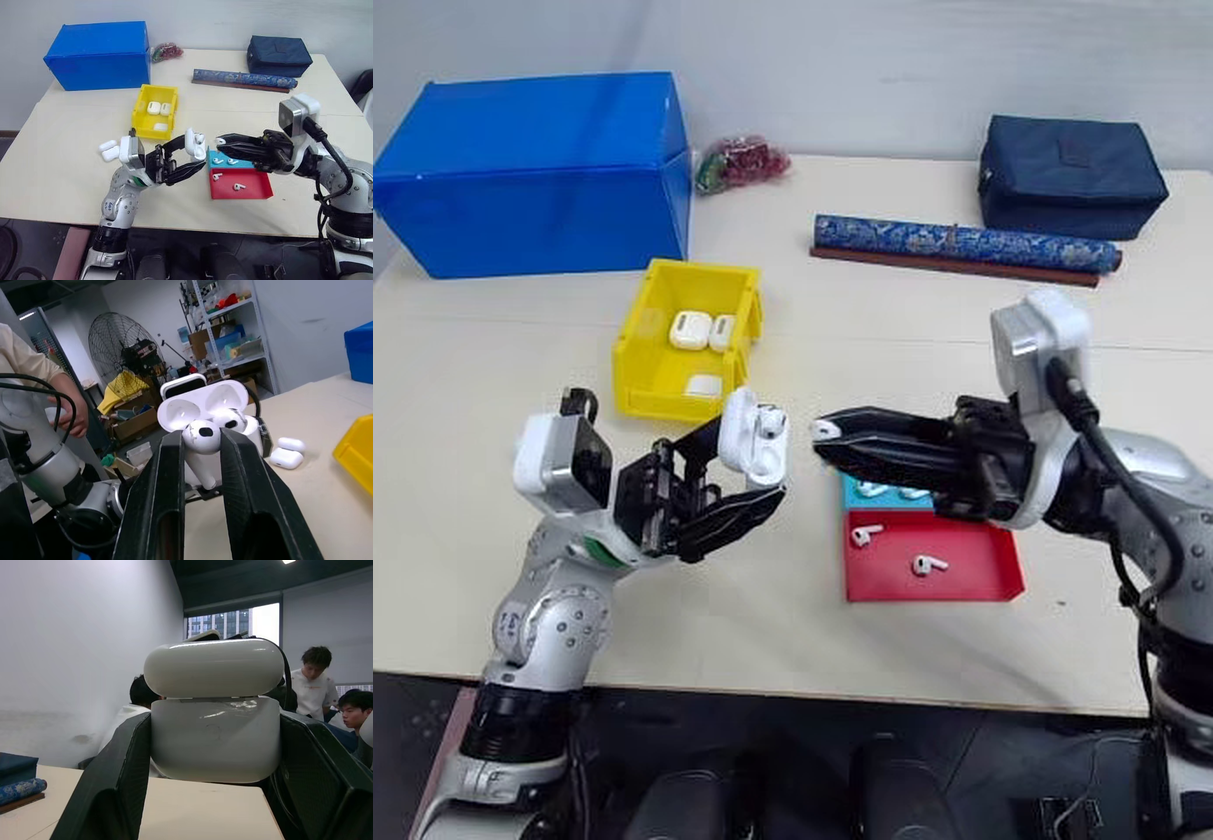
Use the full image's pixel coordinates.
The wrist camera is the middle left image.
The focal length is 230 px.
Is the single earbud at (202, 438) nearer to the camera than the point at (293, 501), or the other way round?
Looks like the point at (293, 501).

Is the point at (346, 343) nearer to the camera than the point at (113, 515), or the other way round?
Looks like the point at (113, 515).

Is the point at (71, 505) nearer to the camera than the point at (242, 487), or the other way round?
Looks like the point at (242, 487).

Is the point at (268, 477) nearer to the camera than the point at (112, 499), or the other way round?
Looks like the point at (268, 477).

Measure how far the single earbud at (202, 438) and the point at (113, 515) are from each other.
273 mm or so.

